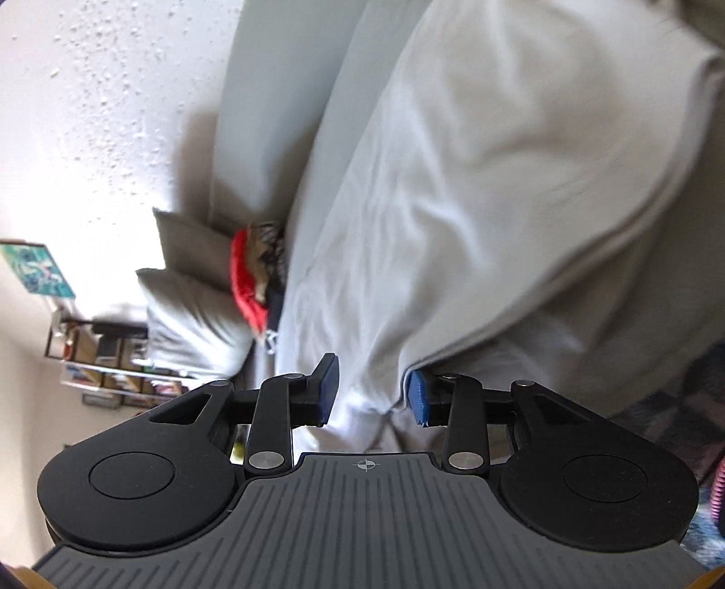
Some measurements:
the spot at pixel (518, 415) camera range ... 3.0 inches
distance between the spot at pixel (400, 6) and the spot at pixel (518, 415) ... 16.3 inches
larger camera distance the spot at pixel (246, 16) or the spot at pixel (184, 188) ... The spot at pixel (184, 188)
